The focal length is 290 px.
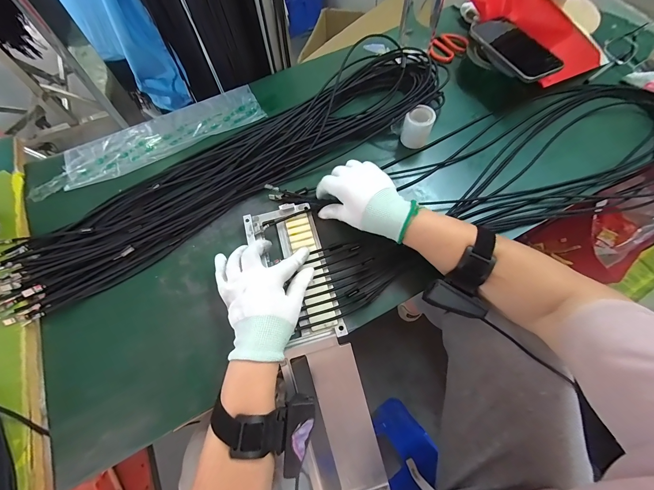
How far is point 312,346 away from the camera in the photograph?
1.129ft

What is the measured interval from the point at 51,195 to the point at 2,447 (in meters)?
0.344

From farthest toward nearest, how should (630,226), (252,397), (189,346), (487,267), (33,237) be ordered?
(630,226) → (33,237) → (189,346) → (487,267) → (252,397)

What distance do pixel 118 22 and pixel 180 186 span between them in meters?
0.487

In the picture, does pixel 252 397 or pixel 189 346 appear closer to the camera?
pixel 252 397

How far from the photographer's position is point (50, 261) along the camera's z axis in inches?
15.45

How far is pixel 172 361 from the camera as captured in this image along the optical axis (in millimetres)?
357

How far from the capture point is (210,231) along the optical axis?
42.5cm

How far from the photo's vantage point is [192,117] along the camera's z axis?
520 millimetres

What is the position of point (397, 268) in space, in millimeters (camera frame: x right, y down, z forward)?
(93, 31, 375)

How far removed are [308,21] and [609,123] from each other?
1.805 m

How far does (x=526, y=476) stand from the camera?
13.62 inches

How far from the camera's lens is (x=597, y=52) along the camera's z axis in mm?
531

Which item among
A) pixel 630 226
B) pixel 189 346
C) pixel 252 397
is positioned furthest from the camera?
pixel 630 226

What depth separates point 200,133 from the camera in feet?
1.655

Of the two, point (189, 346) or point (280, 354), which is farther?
point (189, 346)

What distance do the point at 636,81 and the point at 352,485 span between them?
78.5cm

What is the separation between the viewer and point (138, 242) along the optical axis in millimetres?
408

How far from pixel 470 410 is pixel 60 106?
1.967 metres

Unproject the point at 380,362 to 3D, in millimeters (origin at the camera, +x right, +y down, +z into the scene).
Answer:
(186, 411, 995)

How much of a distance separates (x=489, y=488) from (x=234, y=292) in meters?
0.410

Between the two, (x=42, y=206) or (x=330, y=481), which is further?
(x=42, y=206)

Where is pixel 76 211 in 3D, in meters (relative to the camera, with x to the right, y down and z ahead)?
(-0.389, -0.052, 0.443)
